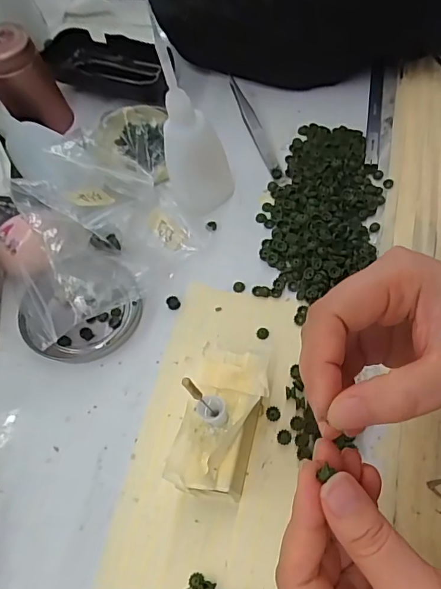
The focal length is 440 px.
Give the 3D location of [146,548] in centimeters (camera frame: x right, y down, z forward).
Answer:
(-4.1, 14.5, 24.0)

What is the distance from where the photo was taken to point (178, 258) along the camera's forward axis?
34.3cm

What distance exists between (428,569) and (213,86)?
0.431 meters

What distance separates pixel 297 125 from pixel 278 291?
0.545ft

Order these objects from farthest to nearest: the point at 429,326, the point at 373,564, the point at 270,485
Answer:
the point at 270,485 → the point at 429,326 → the point at 373,564

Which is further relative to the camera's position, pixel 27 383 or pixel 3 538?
pixel 27 383

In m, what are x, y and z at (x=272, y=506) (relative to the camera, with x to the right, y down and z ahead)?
(0.031, 0.124, 0.236)

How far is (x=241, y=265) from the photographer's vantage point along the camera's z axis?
13.07 inches

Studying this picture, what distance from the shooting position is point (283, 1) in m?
0.381

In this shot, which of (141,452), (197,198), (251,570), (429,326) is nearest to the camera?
(429,326)

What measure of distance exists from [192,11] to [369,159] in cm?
18.7

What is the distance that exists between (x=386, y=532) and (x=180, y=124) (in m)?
0.276

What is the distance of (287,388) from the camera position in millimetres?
268

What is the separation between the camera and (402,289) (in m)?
0.172

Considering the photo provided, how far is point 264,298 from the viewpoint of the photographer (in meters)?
0.314

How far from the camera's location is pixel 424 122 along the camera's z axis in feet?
1.234

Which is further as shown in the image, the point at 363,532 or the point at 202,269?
the point at 202,269

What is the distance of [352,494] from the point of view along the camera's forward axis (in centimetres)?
14.5

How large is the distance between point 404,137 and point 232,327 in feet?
0.709

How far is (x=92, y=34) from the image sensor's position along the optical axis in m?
0.479

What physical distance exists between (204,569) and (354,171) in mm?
302

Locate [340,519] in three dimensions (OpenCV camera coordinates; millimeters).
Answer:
(44, 83, 143)

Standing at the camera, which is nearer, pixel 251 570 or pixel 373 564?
pixel 373 564
